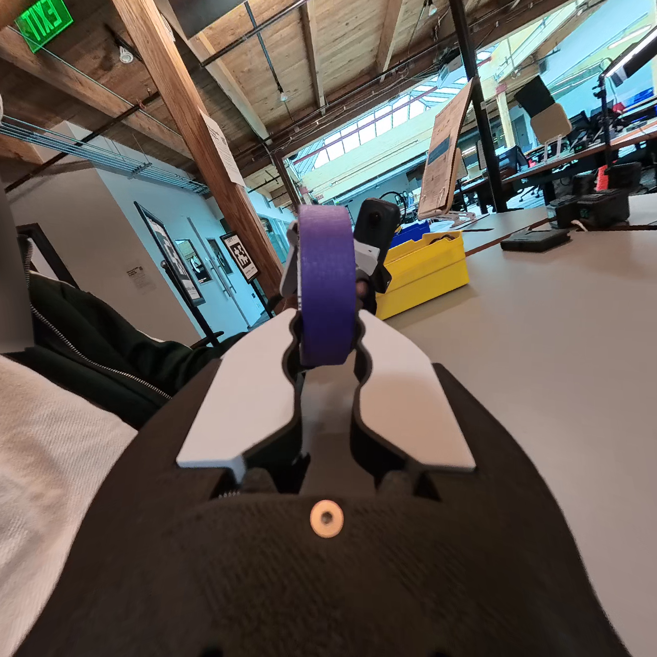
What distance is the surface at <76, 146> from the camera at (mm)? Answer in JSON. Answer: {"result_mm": 3093}
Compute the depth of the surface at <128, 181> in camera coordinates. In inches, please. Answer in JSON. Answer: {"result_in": 150.1}
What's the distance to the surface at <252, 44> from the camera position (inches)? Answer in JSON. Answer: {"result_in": 135.3}
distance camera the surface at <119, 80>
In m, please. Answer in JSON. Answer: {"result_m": 3.096}
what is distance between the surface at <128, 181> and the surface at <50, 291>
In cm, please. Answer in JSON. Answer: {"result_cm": 468.2}
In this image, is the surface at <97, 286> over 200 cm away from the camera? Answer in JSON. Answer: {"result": true}
